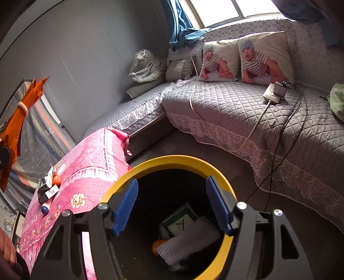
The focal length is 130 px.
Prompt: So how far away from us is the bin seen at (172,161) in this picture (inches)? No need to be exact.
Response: 10 inches.

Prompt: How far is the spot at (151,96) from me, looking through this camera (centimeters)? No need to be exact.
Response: 135 centimeters.

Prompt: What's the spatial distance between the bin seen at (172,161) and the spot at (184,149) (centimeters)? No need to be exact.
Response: 86 centimeters.

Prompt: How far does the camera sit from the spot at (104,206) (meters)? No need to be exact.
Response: 0.07 meters.

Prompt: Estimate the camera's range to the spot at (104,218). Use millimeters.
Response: 65 millimeters.

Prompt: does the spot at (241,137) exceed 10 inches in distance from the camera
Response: Yes.

